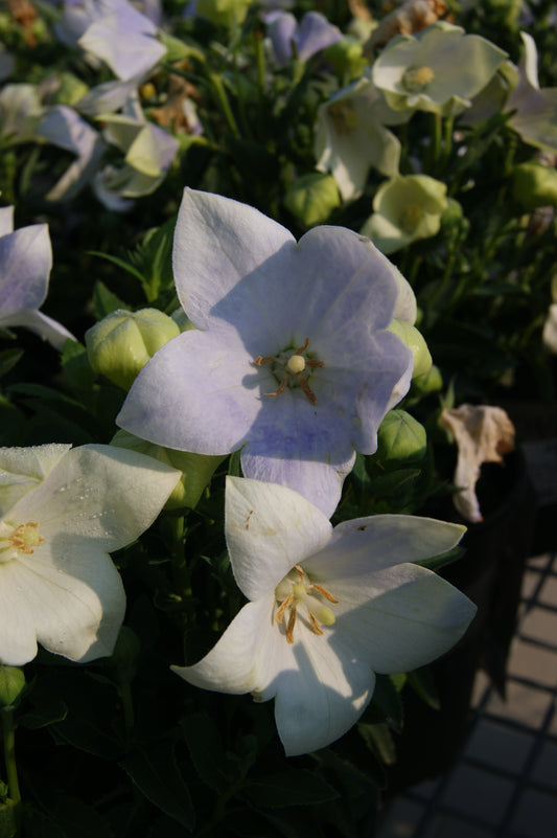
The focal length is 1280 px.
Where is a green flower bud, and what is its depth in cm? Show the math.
Location: (177, 460)
Edge pixels: (117, 432), (205, 485)
Span in pixels = sqrt((205 - 117)**2 + (485 - 432)**2) = 103 px
Actual span ~ 1.9 cm
Distance from the camera = focal length * actual span / span in pixels = 1280 * 1.9 / 103 = 23.6 cm
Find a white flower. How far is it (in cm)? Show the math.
Location: (326, 609)
Edge pixels: (201, 686), (456, 525)
Span in pixels = sqrt((456 - 201)**2 + (686 - 525)**2) = 302 px
Actual span ~ 5.7 cm
Distance from the camera = focal length * actual span / span in pixels = 1280 * 5.7 / 302 = 24.2 cm
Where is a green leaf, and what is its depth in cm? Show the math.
Location: (288, 790)
Edge pixels: (238, 795), (334, 789)
Span in pixels = sqrt((334 - 238)**2 + (795 - 789)**2) = 96 px
Actual span ~ 2.0 cm
Distance from the camera = focal length * actual span / span in pixels = 1280 * 2.0 / 96 = 26.7 cm
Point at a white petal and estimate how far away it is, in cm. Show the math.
Location: (98, 496)
Edge pixels: (6, 517), (178, 477)
Span in pixels = sqrt((178 - 6)**2 + (517 - 477)**2) = 177 px
Actual span ~ 3.2 cm
Distance from the camera = focal length * actual span / span in pixels = 1280 * 3.2 / 177 = 23.1 cm
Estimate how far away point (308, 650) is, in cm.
24.7
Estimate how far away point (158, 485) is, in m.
0.23
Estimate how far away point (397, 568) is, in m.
0.24
